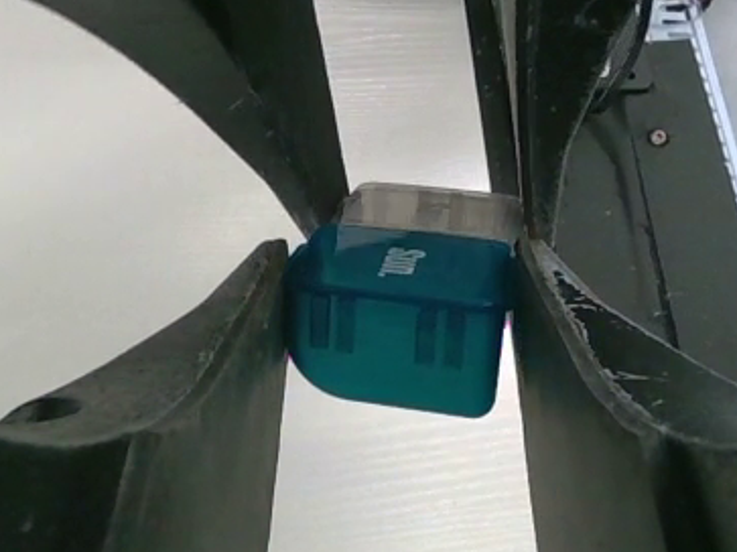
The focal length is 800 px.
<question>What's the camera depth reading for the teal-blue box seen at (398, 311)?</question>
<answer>About 6 inches.</answer>
